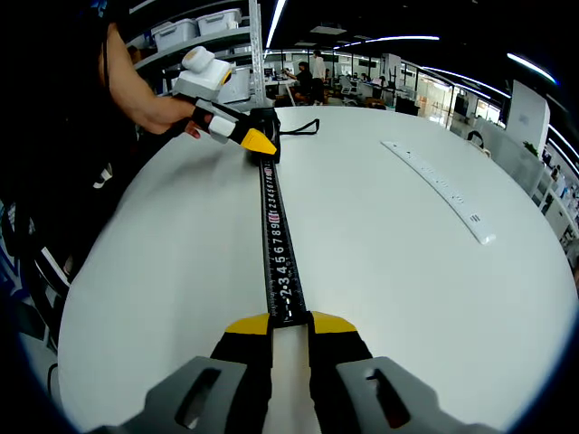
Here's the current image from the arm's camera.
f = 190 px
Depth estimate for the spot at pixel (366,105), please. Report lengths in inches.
Approx. 139.0 inches
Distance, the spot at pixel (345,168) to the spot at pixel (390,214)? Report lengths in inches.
Approx. 4.3 inches
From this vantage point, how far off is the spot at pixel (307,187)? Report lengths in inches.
Approx. 9.3 inches
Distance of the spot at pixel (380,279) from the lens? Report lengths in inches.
Approx. 5.6 inches
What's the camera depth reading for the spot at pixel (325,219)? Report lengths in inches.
Approx. 7.7 inches
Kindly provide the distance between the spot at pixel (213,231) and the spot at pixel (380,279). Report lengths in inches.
Approx. 6.5 inches
